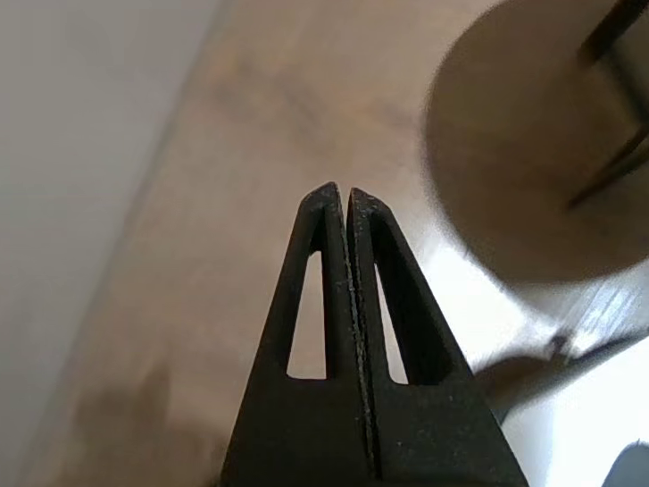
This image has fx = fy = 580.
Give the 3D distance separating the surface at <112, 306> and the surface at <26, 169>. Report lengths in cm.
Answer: 33.3 centimeters
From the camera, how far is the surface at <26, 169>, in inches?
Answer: 20.1 inches
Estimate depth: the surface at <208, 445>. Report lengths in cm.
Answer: 77.2 centimeters
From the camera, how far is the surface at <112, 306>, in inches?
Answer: 31.7 inches
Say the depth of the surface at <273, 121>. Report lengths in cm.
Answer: 75.1 centimeters
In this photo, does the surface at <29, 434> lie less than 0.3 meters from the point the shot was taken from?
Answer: No
